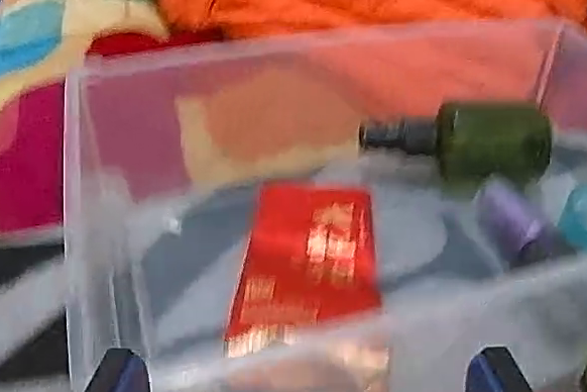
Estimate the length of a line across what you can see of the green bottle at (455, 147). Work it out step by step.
Physical span ≈ 4.0 cm
Endpoints: (455, 102), (455, 183)
Span in pixels = 183 − 102 = 81 px
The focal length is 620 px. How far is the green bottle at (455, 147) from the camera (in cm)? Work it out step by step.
Distance = focal length × physical span / span in pixels = 620 × 4.0 / 81 = 30.6 cm
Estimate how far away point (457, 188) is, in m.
0.313
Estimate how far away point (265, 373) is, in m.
0.152
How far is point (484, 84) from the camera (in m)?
0.317
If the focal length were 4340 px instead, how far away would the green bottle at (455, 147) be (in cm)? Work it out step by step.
Distance = focal length × physical span / span in pixels = 4340 × 4.0 / 81 = 214.3 cm
